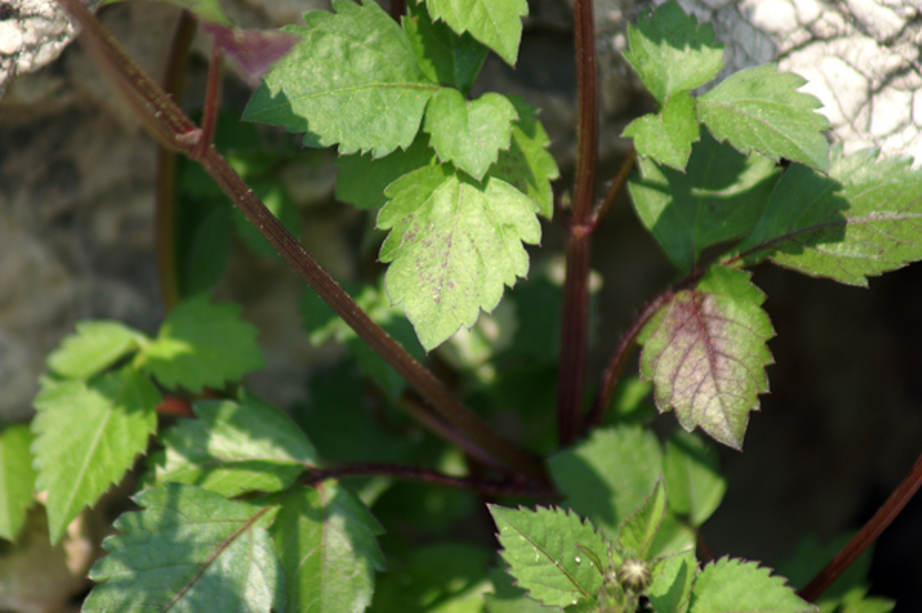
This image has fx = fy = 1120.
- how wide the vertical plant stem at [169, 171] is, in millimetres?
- 4mm
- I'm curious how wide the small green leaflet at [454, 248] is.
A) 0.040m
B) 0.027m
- B
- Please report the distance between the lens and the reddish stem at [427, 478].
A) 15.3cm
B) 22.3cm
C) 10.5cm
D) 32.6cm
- B
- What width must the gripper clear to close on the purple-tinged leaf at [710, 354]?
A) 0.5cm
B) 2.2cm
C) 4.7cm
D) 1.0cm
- B
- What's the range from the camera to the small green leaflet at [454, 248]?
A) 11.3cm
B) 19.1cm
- B
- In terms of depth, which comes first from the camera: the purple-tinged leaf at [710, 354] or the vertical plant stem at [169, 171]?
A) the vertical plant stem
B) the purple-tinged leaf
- B
